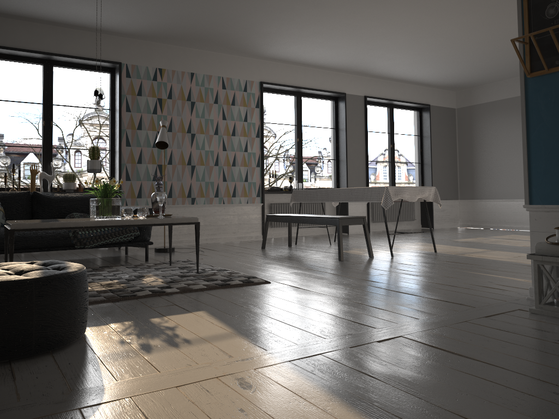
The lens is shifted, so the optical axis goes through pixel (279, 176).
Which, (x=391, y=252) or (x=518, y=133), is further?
(x=518, y=133)

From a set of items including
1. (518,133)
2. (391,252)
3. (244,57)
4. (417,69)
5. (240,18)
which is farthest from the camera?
(518,133)

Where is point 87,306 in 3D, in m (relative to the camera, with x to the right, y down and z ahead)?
(-0.92, 0.62, 2.32)

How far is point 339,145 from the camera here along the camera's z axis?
909 cm

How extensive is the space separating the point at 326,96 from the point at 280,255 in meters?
4.20

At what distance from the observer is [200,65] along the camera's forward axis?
7.49 m

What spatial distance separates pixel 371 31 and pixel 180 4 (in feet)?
8.81

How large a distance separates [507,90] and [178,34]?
262 inches

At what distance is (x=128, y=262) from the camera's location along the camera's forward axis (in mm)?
5222

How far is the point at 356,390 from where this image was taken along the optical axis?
64.4 inches

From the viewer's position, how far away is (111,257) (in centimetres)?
565

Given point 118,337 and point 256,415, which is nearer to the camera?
point 256,415

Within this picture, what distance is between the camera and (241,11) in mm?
5995

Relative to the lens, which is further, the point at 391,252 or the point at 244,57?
the point at 244,57

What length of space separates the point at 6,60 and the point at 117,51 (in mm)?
1404

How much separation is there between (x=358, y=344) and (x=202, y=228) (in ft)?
17.9

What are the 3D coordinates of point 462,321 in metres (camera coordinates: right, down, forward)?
(0.96, 0.76, 2.53)

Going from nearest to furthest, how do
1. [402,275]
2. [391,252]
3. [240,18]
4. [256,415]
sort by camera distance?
[256,415] < [402,275] < [391,252] < [240,18]

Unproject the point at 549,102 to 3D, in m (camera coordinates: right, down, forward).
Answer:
(1.66, -0.45, 2.97)

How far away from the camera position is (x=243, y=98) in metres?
7.87

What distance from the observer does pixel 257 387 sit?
1678 millimetres

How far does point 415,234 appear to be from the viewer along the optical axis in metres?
8.54

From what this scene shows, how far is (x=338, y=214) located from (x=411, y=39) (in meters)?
2.81
